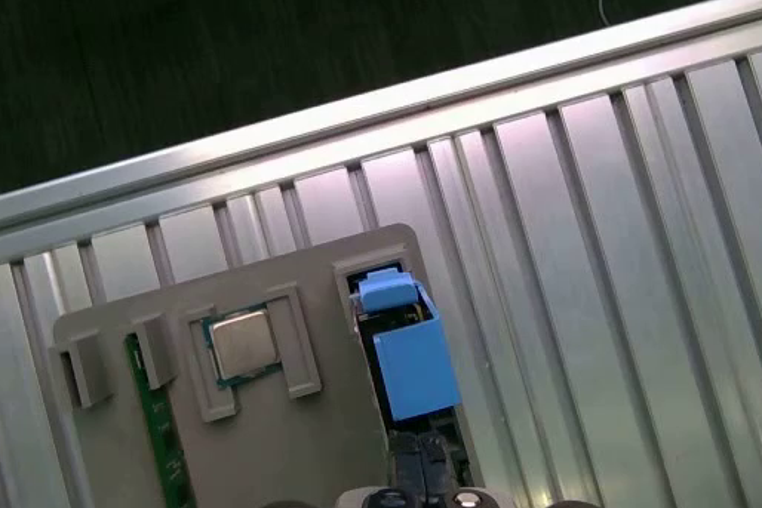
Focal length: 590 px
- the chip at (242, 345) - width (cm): 3
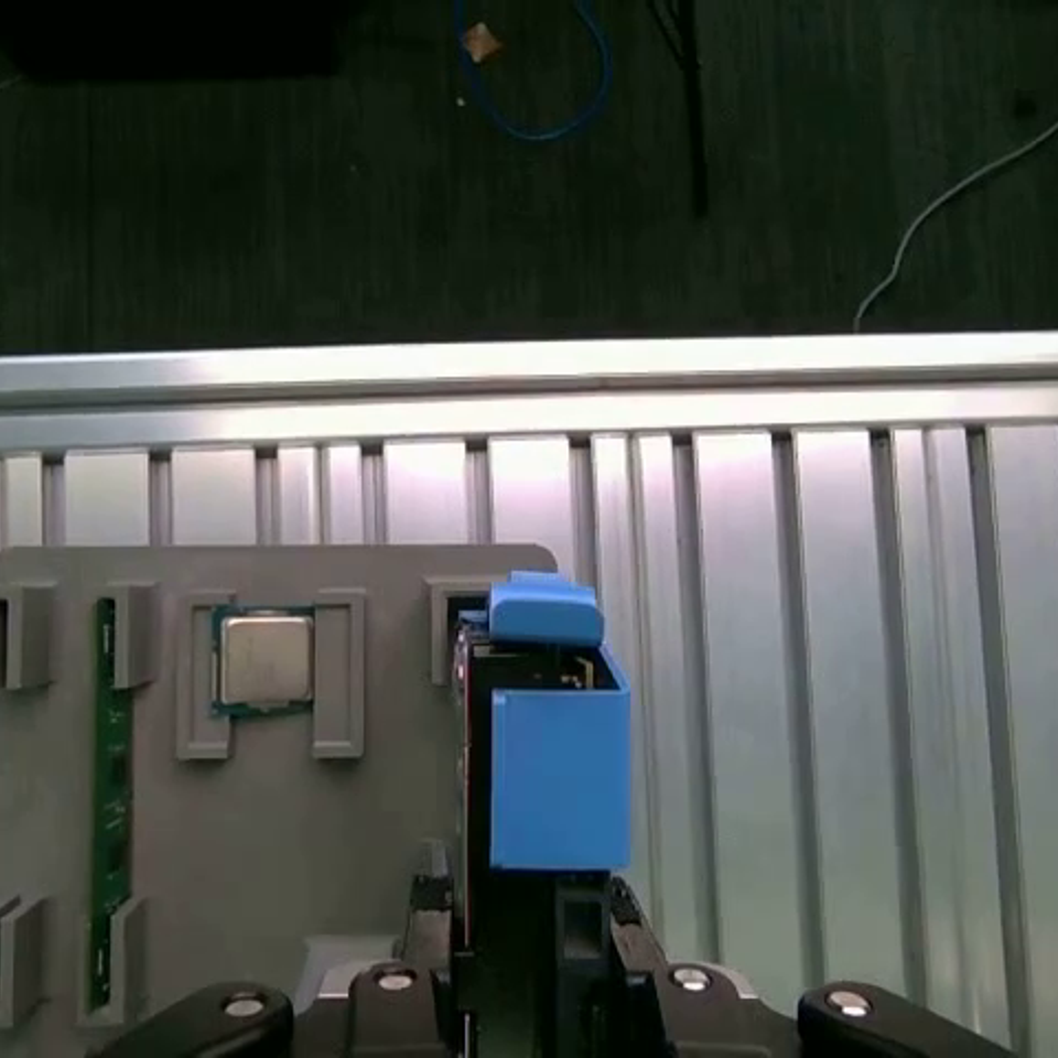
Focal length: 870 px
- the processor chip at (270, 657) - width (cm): 3
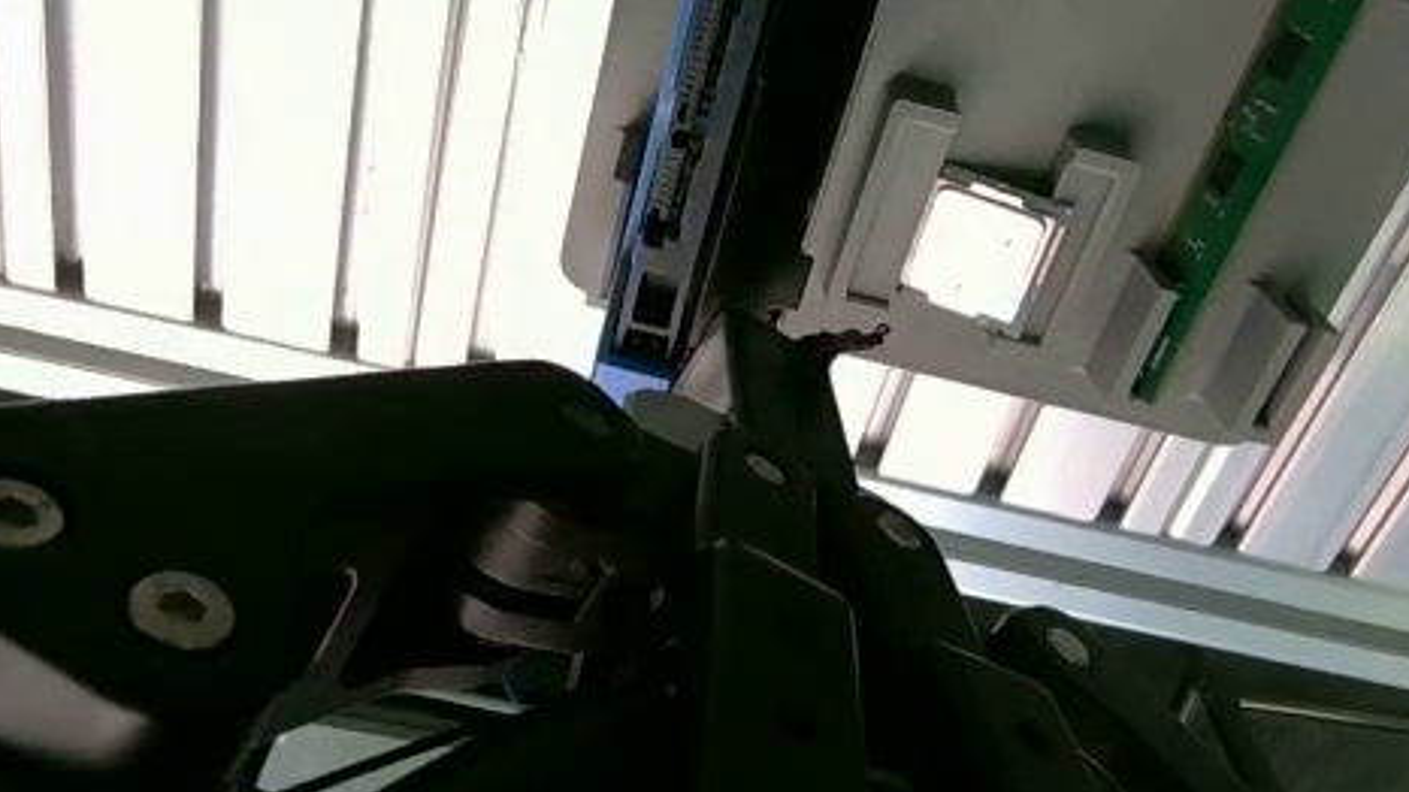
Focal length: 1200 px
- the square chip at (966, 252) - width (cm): 3
